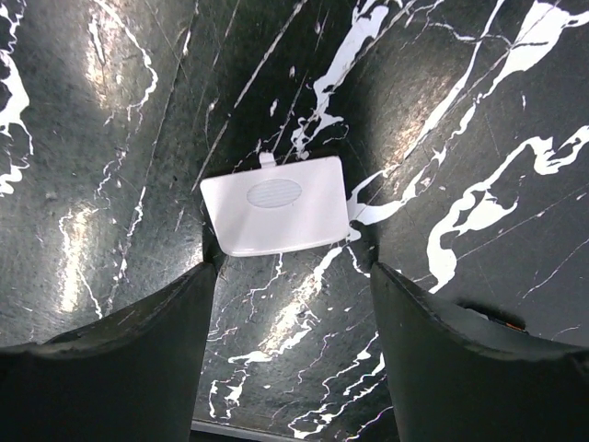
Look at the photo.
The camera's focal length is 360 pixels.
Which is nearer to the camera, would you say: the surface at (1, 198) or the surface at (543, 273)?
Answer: surface at (1, 198)
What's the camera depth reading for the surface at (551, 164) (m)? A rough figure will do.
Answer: 0.13
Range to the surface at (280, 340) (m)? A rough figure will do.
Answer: 0.18
